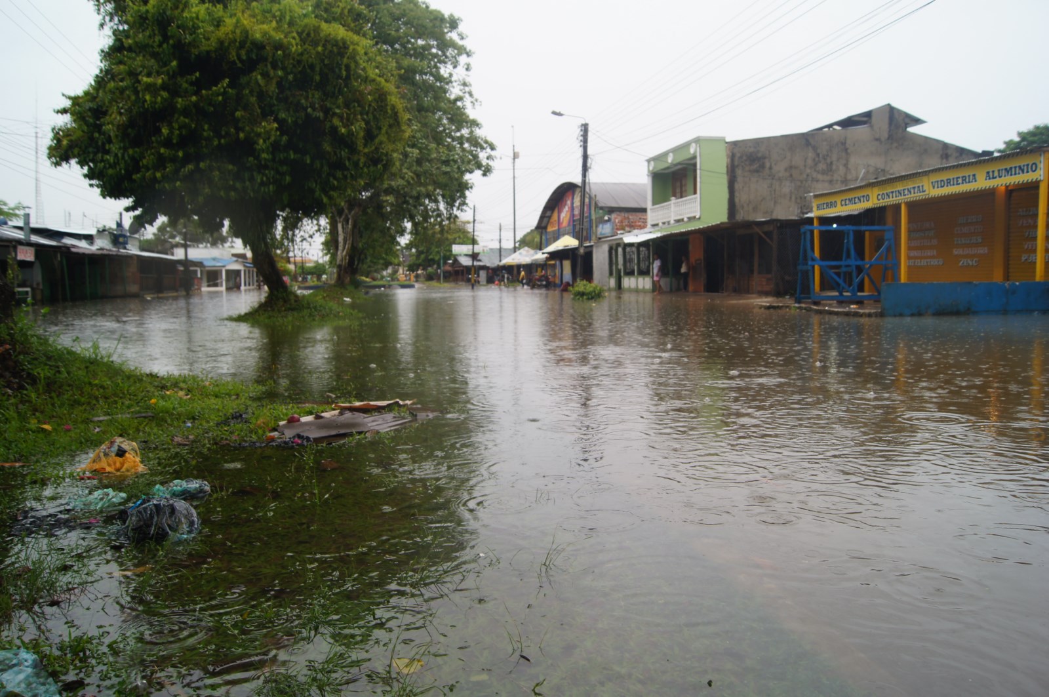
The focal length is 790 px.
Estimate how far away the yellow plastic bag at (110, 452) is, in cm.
259.5
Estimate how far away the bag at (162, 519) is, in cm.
191.7
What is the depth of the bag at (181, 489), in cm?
226.5
